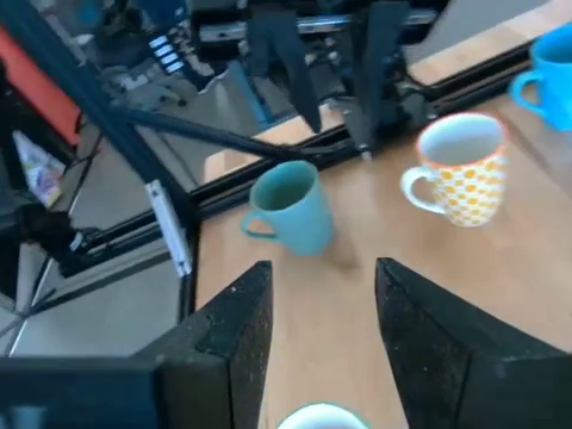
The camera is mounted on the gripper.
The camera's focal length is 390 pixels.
[INFO] the yellow-patterned mug @ <461, 141> z distance from camera: 0.42 metres
[INFO] the yellow-patterned mug @ <461, 141> sideways correction: Right 0.18 metres
[INFO] range to the blue mug @ <305, 204> from gripper tips: 0.34 metres
